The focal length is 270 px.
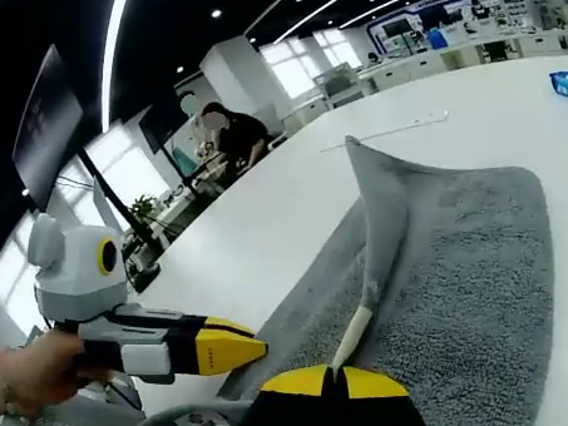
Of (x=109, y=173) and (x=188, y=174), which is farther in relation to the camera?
(x=109, y=173)

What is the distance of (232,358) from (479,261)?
163 millimetres

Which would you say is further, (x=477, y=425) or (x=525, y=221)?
(x=525, y=221)

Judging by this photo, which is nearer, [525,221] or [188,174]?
[525,221]

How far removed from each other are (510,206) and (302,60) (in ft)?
20.001

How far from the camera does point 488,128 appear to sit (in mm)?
263

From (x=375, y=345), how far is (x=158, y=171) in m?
4.327

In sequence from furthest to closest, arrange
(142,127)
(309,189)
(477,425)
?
(142,127), (309,189), (477,425)

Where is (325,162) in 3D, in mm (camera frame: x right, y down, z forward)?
(80, -102, 519)

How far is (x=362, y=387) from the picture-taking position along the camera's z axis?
0.076 metres

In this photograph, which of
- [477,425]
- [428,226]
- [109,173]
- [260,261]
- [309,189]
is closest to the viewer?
[477,425]

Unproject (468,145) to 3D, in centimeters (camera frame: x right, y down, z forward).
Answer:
(21.8, -9.0, 25.9)

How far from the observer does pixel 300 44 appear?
518.0 cm

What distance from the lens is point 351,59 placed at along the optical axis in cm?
562.8

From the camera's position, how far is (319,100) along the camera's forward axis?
3.011 m

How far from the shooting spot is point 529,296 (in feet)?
0.281

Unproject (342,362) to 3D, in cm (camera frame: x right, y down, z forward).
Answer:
(2.6, 7.0, 10.8)

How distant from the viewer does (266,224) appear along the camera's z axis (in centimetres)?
41.4

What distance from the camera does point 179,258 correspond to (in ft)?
1.954

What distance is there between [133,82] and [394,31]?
4.846 meters

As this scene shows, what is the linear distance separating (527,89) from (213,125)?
2081 millimetres

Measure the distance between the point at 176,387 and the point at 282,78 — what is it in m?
5.495

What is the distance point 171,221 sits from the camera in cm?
206.3
